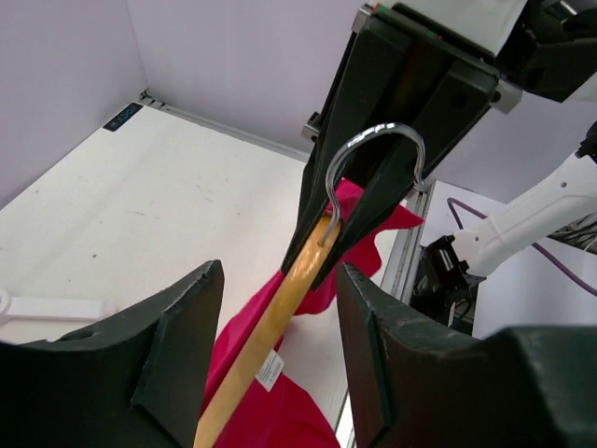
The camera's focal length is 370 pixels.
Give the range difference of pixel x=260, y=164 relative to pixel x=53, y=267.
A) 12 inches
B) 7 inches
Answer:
B)
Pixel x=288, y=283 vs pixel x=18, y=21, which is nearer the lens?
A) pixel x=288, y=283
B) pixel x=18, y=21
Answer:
A)
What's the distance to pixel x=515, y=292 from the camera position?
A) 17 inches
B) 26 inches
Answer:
B)
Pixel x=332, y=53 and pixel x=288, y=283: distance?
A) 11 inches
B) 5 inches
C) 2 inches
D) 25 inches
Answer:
D)
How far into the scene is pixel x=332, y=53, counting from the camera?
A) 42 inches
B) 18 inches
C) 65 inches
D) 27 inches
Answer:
D)
